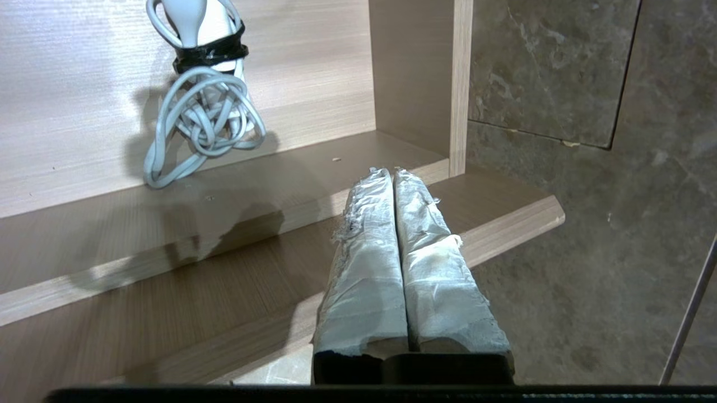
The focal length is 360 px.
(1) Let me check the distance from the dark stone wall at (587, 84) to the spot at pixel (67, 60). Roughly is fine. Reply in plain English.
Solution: Around 38 cm.
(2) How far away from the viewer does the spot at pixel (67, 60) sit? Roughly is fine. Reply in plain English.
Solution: About 24 cm.
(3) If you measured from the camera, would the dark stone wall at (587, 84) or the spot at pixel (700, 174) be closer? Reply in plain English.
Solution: The spot at pixel (700, 174) is nearer.
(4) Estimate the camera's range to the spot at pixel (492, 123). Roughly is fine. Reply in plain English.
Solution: Looks like 39 cm.
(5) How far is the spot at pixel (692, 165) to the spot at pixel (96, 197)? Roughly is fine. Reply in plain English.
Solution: Around 43 cm.
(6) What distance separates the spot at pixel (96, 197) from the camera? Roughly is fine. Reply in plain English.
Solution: I'd estimate 28 cm.
